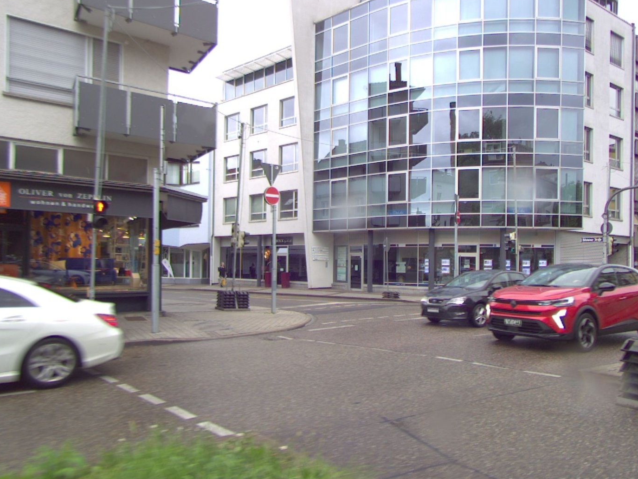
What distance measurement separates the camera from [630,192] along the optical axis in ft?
97.0

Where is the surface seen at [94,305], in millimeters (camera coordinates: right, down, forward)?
(-3005, 839, 6062)

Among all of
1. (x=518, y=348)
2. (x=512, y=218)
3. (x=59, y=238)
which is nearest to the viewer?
(x=518, y=348)

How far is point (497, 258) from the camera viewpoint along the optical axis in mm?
24092

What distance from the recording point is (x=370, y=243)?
3184 cm

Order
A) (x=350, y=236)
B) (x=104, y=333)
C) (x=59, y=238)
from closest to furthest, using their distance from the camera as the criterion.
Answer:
(x=104, y=333)
(x=59, y=238)
(x=350, y=236)

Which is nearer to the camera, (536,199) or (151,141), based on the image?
(151,141)

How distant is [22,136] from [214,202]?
24.1 metres

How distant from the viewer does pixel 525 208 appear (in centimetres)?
2387

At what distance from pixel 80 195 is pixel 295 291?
1756 centimetres

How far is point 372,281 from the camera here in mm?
27160

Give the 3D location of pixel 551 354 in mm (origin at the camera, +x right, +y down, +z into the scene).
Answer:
(3810, 1814, 7444)

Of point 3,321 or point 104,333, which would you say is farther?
point 104,333

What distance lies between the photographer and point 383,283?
26638 millimetres

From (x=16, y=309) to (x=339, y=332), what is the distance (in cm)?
654

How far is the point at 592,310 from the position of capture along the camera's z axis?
8328 mm

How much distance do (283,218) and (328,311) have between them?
15758mm

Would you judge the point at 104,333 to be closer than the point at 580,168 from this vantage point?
Yes

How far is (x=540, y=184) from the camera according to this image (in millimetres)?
25726

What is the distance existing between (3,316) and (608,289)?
9878mm

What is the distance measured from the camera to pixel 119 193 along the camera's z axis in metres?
10.4

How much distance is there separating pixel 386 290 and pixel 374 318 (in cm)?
1062

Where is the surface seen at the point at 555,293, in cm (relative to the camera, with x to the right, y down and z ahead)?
(431, 94, 831)
